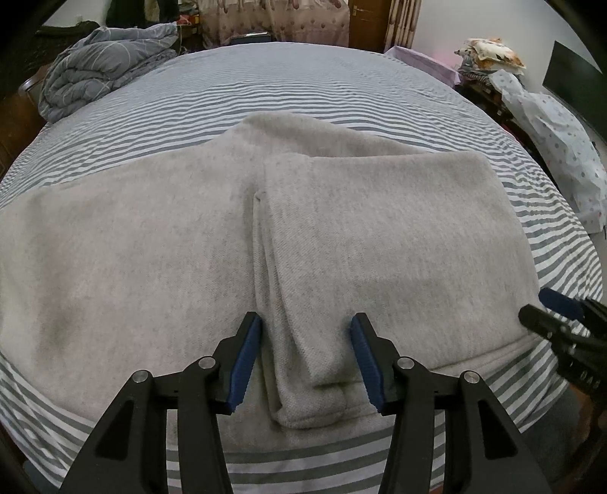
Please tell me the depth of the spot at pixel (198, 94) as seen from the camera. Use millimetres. 295 mm
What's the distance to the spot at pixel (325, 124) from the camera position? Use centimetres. 18.4 cm
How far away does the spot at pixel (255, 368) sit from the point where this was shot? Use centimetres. 10.0 cm
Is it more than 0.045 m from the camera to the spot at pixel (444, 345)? yes
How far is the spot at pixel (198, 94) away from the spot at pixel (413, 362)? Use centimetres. 44.3 cm
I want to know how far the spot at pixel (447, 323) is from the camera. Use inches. 4.4 in
